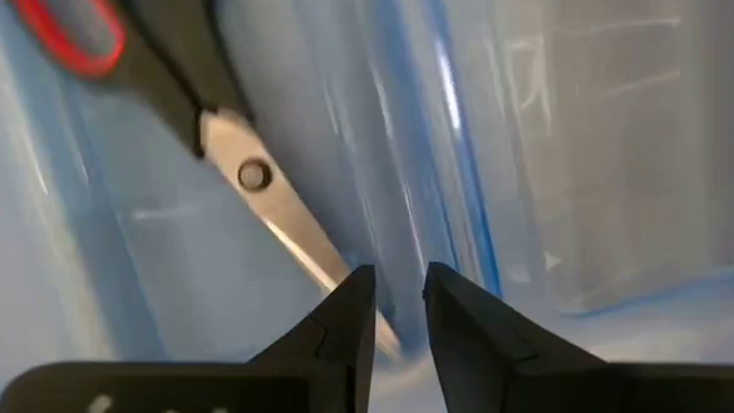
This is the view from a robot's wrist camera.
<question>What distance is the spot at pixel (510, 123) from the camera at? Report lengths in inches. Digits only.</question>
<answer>5.5</answer>
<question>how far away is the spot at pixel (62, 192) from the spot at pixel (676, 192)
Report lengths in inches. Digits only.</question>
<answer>8.6</answer>
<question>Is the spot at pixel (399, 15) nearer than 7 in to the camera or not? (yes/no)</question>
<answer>yes</answer>
